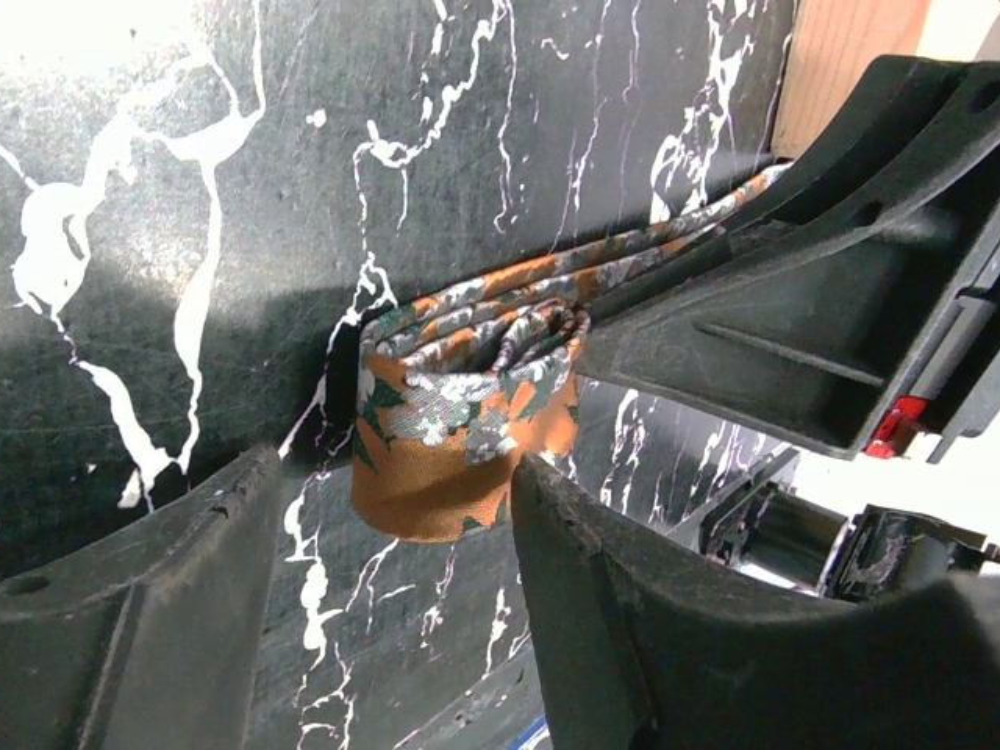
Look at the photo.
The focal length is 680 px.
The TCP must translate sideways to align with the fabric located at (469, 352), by 2 centimeters right.
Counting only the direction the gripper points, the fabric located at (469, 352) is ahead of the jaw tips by 3 centimeters.
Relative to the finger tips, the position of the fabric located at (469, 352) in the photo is higher.
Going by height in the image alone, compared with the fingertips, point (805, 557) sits lower.
